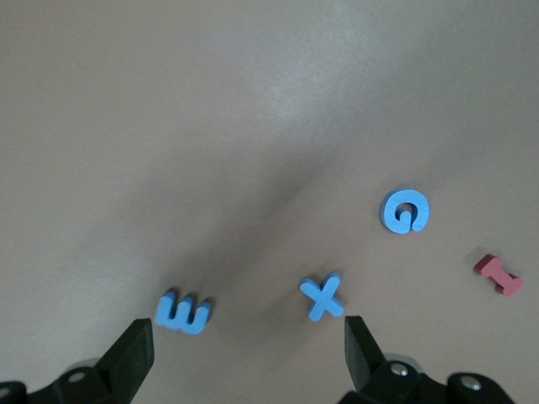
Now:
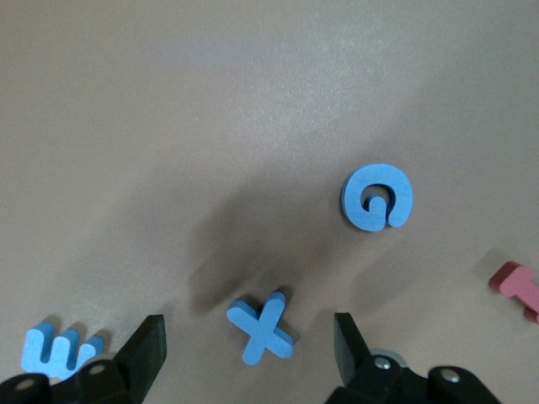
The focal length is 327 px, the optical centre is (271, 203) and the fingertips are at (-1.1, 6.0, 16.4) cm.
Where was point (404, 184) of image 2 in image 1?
[424, 203]
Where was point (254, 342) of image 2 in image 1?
[318, 306]
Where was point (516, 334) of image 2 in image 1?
[489, 301]
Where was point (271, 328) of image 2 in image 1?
[329, 296]
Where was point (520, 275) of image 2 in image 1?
[494, 263]
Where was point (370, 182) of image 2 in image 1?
[401, 201]
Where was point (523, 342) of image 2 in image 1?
[493, 307]
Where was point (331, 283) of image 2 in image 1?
[370, 266]
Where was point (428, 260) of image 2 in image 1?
[435, 252]
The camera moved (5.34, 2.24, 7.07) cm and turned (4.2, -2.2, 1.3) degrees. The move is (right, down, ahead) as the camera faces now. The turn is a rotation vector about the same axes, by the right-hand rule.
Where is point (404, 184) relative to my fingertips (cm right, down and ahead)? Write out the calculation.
Same point in image 1: (424, 203)
Lens distortion: small
Without the rotation = (424, 203) rotated by (-4.2, 2.2, -1.3) degrees = (440, 224)
Disparity in y = 224 − 184 = 40 px
Pixels from centre = 224 − 203 = 21 px
Depth = (focal length × move down − pixels from centre × move ahead) ÷ disparity = (327 × 2.24 − 21 × 7.07) ÷ 40 = (732.48 − 148.47) ÷ 40 = 584.01 ÷ 40 = 14.6 cm
Right of the camera = (x − centre x) × depth ÷ focal length = (404 − 271) × 14.6 ÷ 327 = 5.9 cm
Down from the camera = (y − centre y) × depth ÷ focal length = (184 − 203) × 14.6 ÷ 327 = -0.8 cm
Offset = (right, down, depth) − fingertips = (5.9, -0.8, 14.6) − (-1.1, 6.0, 16.4) = (7.0, -6.8, -1.8) cm
Between the fingers? no
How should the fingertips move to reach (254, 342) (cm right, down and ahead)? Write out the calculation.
Same point in image 1: (318, 306)
Lens distortion: small
Without the rotation = (318, 306) rotated by (-4.2, 2.2, -1.3) degrees = (335, 333)
Disparity in x = 335 − 254 = 81 px
Pixels from centre = 335 − 271 = 64 px
Depth = (focal length × move right − pixels from centre × move ahead) ÷ disparity = (327 × 5.34 − 64 × 7.07) ÷ 81 = (1746.18 − 452.48) ÷ 81 = 1293.7 ÷ 81 = 16.0 cm
Right of the camera = (x − centre x) × depth ÷ focal length = (254 − 271) × 16.0 ÷ 327 = -0.8 cm
Down from the camera = (y − centre y) × depth ÷ focal length = (342 − 203) × 16.0 ÷ 327 = 6.8 cm
Offset = (right, down, depth) − fingertips = (-0.8, 6.8, 16.0) − (-1.1, 6.0, 16.4) = (0.3, 0.8, -0.4) cm
Between the fingers? yes
